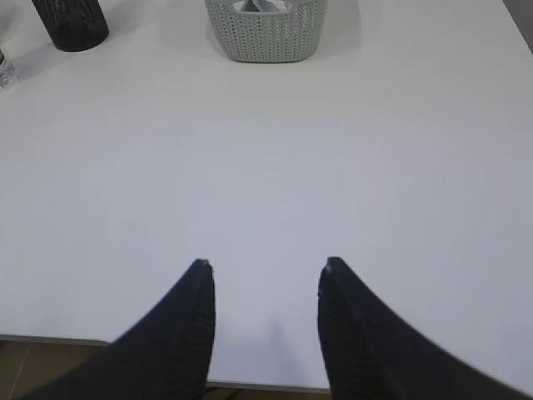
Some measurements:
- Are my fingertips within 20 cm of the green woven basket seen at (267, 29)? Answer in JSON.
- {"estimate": false}
